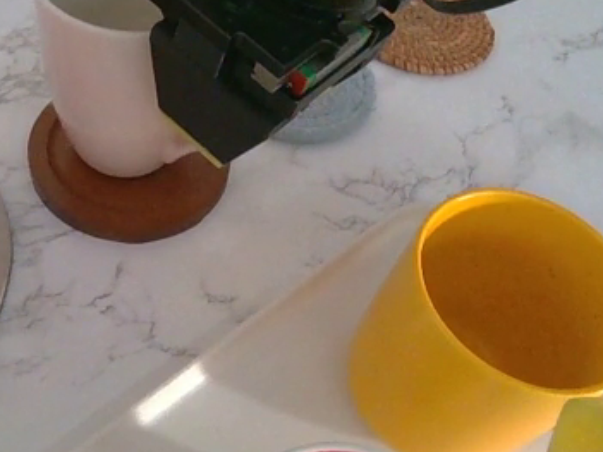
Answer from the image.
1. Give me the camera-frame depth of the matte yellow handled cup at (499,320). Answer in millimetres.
312 millimetres.
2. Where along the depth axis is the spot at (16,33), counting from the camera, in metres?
0.398 metres.
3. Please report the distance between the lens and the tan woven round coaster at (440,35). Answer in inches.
18.6 inches.
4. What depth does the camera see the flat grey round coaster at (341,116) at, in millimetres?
404 millimetres.
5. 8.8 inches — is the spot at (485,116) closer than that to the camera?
No.
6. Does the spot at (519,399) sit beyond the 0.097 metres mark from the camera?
Yes.
